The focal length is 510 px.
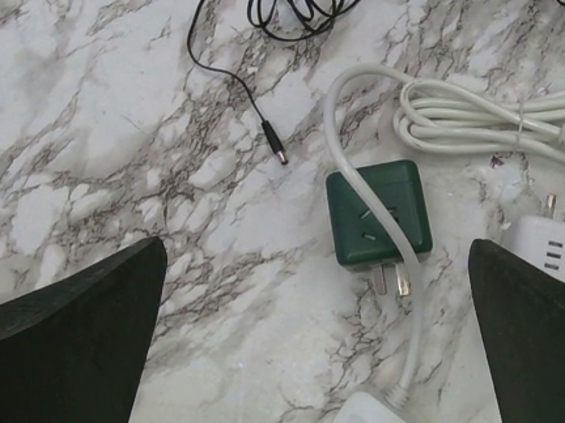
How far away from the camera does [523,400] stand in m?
0.104

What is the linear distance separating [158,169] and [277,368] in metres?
0.174

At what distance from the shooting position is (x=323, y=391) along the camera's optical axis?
1.117ft

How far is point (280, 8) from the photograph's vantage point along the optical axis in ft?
1.332

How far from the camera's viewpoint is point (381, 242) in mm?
294

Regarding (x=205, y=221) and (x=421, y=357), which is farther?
(x=205, y=221)

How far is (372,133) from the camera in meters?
0.367

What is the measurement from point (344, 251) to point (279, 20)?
0.685 feet

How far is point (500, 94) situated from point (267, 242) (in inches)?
7.78

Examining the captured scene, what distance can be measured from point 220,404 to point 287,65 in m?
0.249

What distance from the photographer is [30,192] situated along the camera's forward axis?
0.427 m

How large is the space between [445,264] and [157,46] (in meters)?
0.287

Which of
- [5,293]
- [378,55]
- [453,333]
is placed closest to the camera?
[453,333]

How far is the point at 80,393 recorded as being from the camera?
0.107 meters

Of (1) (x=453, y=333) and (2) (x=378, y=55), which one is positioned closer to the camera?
(1) (x=453, y=333)

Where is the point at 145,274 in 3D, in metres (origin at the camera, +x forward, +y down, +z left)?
(0.140, 0.016, 0.035)

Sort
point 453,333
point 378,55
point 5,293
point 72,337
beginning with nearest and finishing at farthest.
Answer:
point 72,337 < point 453,333 < point 378,55 < point 5,293

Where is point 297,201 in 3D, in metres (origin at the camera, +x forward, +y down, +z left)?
(0.371, -0.007, -0.011)

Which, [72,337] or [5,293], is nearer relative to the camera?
[72,337]

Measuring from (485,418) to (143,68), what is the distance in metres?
0.362

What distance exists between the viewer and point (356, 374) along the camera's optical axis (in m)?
0.337

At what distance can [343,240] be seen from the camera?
301mm

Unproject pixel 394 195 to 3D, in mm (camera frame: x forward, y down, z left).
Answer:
(297, -10, -66)
